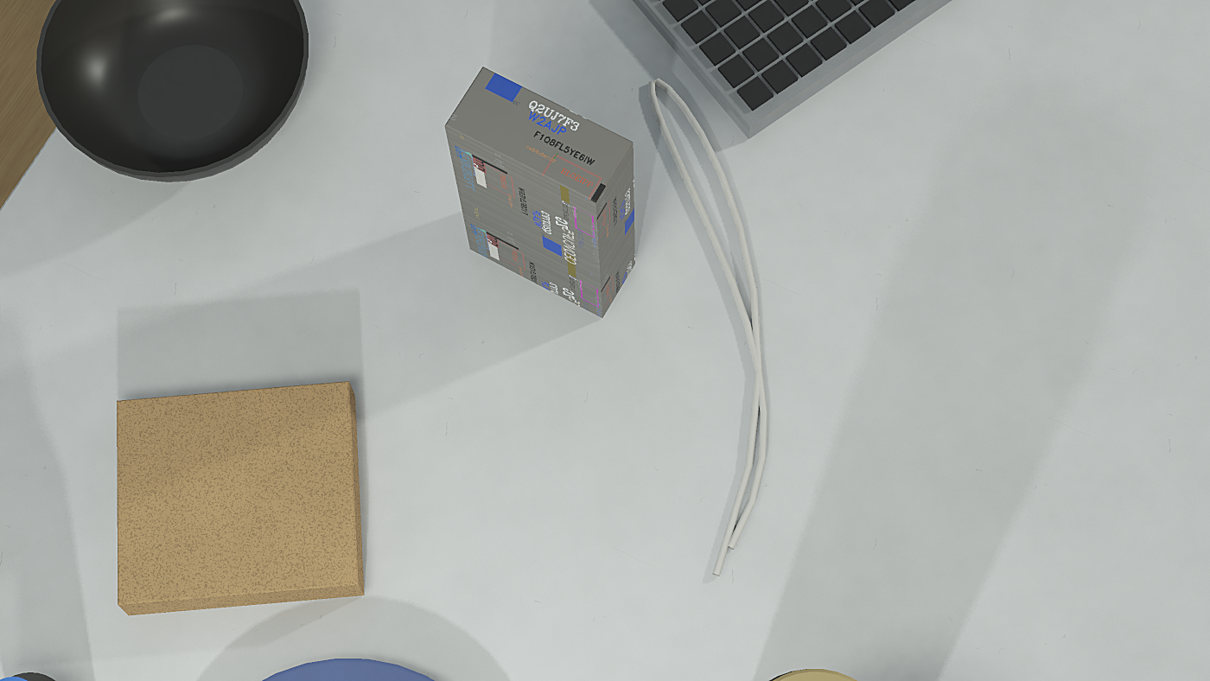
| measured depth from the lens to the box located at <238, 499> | 122 centimeters. |
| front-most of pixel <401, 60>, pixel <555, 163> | Pixel <555, 163>. |
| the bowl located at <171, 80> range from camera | 134 centimeters. |
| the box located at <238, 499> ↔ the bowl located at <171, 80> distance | 28 centimeters. |
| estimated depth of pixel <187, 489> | 122 centimeters. |
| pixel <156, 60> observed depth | 134 centimeters. |
